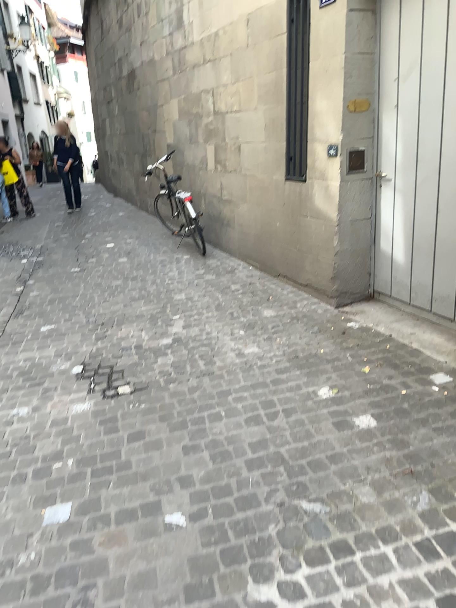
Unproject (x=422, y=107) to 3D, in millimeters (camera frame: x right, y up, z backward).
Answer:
(1253, 1218, -3229)

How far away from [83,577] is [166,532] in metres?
0.33

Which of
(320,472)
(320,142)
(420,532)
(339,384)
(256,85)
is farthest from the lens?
(256,85)

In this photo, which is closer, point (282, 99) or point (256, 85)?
point (282, 99)

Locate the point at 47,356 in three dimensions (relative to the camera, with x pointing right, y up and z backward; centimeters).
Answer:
(-130, -43, -367)

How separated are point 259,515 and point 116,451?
0.84 metres

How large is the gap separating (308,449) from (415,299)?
1775 millimetres

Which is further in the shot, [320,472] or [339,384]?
[339,384]

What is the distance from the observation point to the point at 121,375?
10.7ft

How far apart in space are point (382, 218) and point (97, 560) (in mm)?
3043

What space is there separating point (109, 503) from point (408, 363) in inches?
74.6

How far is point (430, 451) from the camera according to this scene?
2256mm

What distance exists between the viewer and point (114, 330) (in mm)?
4008

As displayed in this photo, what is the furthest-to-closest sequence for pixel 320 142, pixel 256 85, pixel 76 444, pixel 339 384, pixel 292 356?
pixel 256 85 → pixel 320 142 → pixel 292 356 → pixel 339 384 → pixel 76 444

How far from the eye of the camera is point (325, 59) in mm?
3688

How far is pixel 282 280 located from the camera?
4.84 metres

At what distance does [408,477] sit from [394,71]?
2.67 meters

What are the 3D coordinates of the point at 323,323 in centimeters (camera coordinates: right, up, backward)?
(72, -19, -379)

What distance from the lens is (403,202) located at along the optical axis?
3.57 m

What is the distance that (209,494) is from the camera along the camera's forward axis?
6.98ft

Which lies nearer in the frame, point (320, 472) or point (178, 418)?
point (320, 472)

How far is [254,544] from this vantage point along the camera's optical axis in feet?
6.09

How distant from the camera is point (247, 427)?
2561mm
